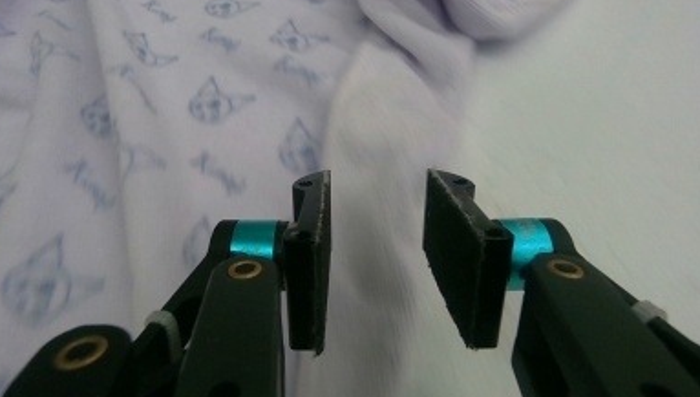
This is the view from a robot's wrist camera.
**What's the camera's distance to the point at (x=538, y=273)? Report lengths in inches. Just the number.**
2.7

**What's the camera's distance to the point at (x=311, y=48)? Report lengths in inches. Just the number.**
7.3

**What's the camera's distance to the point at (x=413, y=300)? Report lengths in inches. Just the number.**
4.6

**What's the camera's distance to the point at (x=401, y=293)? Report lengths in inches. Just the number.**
4.7

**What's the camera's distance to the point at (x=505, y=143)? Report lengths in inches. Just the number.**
6.7

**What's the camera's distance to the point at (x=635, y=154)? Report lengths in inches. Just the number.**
6.5

